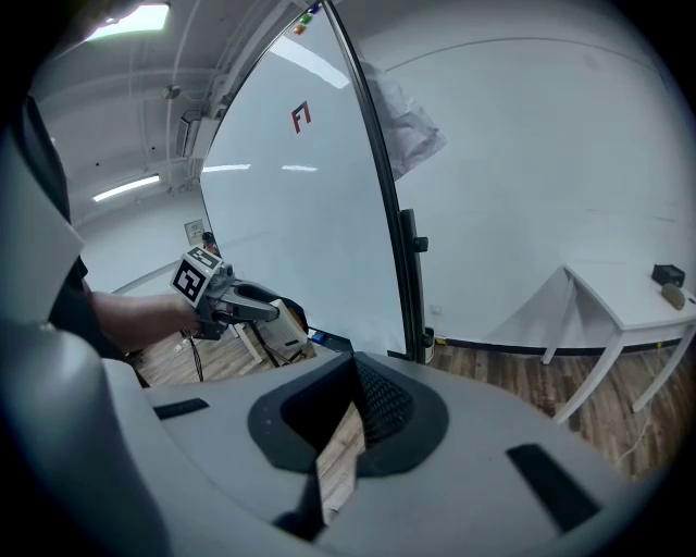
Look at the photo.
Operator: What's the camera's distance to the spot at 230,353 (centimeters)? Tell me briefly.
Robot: The depth of the spot at 230,353 is 184.4 centimeters.
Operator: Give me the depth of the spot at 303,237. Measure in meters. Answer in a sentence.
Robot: Looking through the camera, the spot at 303,237 is about 0.392 meters away.
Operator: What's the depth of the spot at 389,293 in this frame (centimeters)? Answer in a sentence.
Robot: The spot at 389,293 appears at a camera distance of 31.8 centimeters.
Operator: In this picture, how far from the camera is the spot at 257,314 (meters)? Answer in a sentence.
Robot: Relative to the camera, the spot at 257,314 sits at a depth of 0.252 meters.
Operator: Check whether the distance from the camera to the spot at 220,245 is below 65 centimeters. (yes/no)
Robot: No.
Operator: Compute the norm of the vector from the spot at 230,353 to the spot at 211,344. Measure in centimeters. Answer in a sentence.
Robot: The segment joining the spot at 230,353 and the spot at 211,344 has a length of 68.5 centimeters.
